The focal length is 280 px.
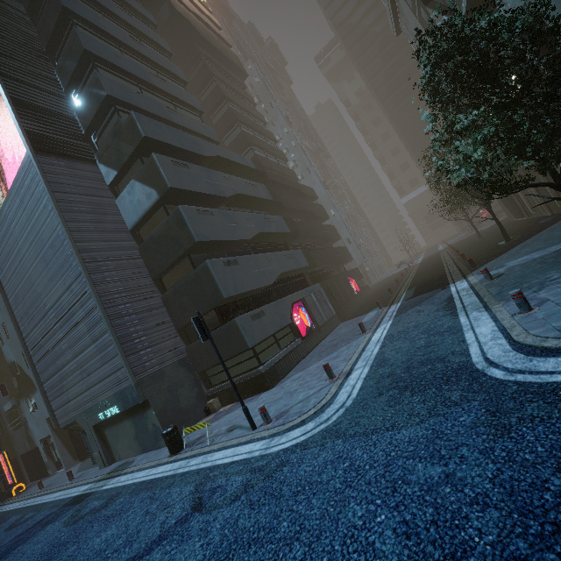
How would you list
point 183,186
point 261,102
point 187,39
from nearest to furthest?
1. point 183,186
2. point 187,39
3. point 261,102

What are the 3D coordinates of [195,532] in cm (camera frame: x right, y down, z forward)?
(-151, 450, 500)

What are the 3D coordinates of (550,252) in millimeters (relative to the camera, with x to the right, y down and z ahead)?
(10112, -1036, 10523)

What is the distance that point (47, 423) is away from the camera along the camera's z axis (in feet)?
68.0

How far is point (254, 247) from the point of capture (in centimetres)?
1934

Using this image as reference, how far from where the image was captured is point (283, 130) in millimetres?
52938

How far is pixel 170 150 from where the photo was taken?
611 inches

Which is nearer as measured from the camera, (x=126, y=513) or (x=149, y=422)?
(x=126, y=513)

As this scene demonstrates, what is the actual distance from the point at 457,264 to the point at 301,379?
1572 cm

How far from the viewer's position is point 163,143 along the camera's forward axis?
48.6ft

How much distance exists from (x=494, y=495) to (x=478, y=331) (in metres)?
5.10

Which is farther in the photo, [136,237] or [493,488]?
[136,237]

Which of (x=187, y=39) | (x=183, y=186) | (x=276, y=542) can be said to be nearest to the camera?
(x=276, y=542)

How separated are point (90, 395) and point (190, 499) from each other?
34.9 feet

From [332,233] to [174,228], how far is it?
2256 centimetres

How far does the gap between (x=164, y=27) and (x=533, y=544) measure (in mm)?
40969

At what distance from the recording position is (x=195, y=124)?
67.6ft

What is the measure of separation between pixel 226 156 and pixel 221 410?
53.3ft

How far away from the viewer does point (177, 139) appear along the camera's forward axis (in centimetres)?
1585

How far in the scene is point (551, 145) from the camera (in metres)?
8.11

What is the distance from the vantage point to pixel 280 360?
13547 mm

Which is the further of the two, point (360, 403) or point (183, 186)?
point (183, 186)

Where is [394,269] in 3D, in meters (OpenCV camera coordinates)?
(23.56, -2.26, 57.78)
